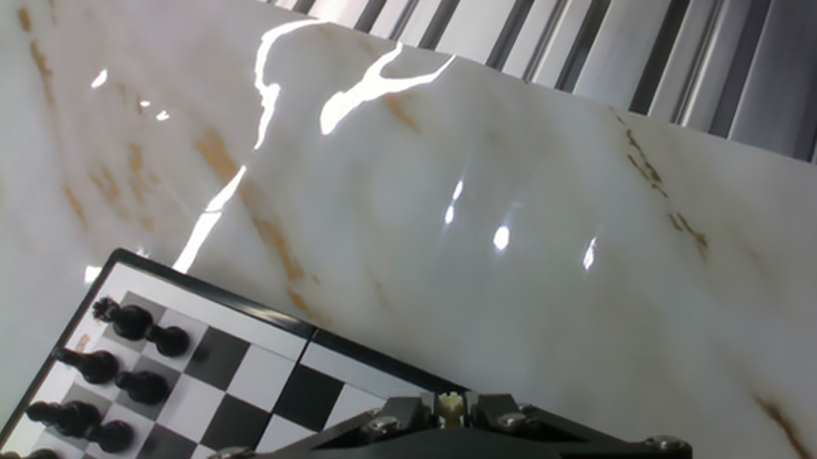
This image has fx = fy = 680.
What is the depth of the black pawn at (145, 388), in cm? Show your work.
True size ≈ 1.8 cm
Endpoints: (123, 388), (168, 388)
Apparent size = 168 - 123 = 45 px
Distance from the camera = focal length * true size / apparent size = 680 * 1.8 / 45 = 27.2 cm
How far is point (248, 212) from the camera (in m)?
0.339
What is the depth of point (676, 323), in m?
0.298
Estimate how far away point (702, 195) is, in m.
0.320
